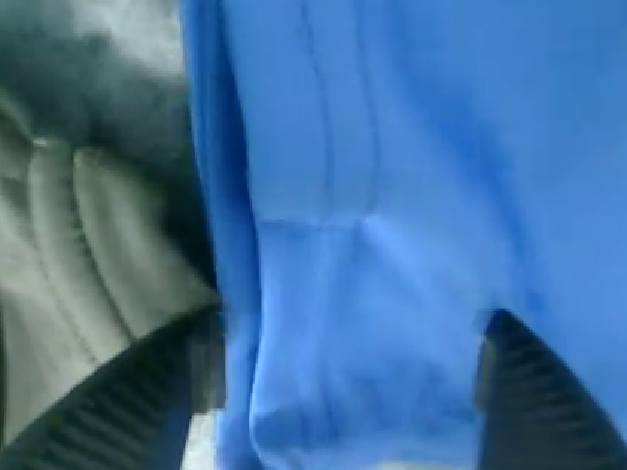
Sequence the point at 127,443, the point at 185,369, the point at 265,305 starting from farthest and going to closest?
the point at 265,305, the point at 185,369, the point at 127,443

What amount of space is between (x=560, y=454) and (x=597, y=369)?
0.074 m

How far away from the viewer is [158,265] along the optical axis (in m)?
0.123

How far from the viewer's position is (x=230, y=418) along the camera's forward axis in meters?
0.149

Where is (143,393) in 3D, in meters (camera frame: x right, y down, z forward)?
(-0.026, 0.025, 0.104)

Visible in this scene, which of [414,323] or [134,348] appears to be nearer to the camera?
[134,348]

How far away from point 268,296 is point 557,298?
0.206 ft

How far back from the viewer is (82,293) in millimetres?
116

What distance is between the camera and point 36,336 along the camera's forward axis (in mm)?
125

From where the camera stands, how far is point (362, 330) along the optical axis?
14.4 cm

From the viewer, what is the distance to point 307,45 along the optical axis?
0.117 meters

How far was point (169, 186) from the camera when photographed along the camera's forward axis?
0.136 m

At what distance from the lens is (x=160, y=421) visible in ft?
0.328

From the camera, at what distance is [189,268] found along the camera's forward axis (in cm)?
13.0

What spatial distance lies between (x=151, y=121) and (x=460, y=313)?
7.4 cm

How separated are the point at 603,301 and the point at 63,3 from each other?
12.4 centimetres

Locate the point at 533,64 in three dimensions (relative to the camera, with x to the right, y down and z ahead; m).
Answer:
(0.040, -0.031, 0.126)

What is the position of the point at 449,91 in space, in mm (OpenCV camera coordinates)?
(24, -26, 123)

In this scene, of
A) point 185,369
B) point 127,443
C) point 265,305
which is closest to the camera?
point 127,443

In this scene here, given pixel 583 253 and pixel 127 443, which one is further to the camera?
pixel 583 253

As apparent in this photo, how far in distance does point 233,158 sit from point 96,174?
0.027 metres

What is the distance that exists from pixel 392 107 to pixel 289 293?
0.138 feet
